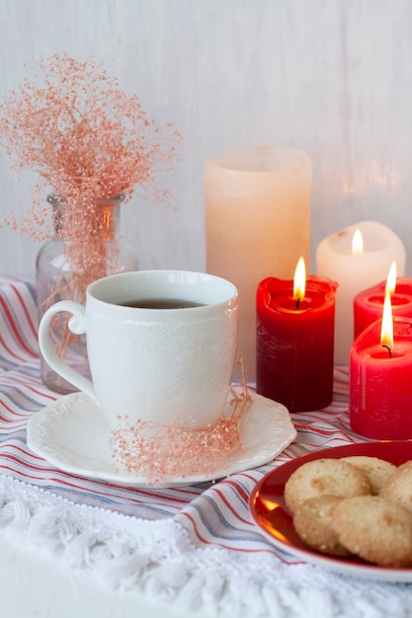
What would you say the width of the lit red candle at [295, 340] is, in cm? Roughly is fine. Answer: 5 cm.
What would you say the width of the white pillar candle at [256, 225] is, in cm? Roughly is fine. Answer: 7 cm.
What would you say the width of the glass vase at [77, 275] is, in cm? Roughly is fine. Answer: 7 cm.
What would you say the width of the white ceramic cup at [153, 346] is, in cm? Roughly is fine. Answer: 8 cm.
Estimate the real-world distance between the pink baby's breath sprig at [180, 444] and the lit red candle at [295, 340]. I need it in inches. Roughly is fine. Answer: 6 in.
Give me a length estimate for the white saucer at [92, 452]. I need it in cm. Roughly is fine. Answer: 16 cm.
